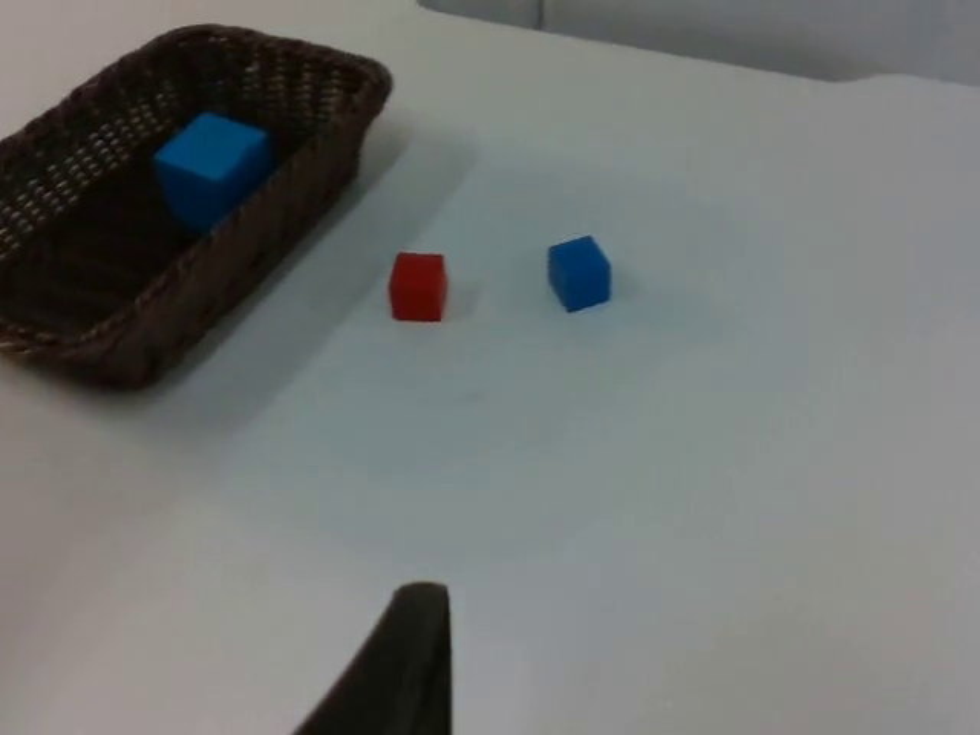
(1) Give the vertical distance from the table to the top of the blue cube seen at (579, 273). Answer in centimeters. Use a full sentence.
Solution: The top of the blue cube seen at (579, 273) is 2.7 cm above the table.
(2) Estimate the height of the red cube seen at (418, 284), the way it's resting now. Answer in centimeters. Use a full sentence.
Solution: As it sits, the red cube seen at (418, 284) is 2.8 cm tall.
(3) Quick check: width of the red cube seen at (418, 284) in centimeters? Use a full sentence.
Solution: The red cube seen at (418, 284) is approximately 3.5 cm in width.
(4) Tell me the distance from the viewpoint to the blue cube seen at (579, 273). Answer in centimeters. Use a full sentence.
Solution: The camera's distance to the blue cube seen at (579, 273) comes out to 53.7 cm.
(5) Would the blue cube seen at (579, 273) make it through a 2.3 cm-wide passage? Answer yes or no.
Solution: no
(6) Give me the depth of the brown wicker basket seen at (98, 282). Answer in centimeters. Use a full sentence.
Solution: The camera's distance to the brown wicker basket seen at (98, 282) comes out to 57.8 cm.
